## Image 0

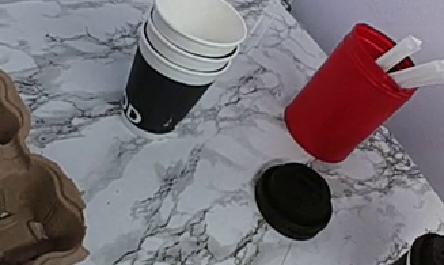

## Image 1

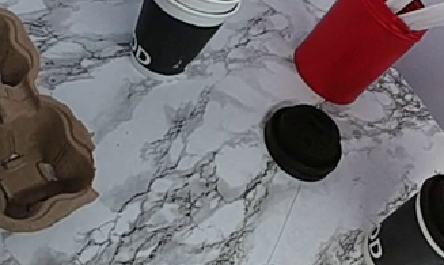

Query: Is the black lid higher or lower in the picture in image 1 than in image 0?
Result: higher
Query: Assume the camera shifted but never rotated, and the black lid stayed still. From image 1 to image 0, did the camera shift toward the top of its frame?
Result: yes
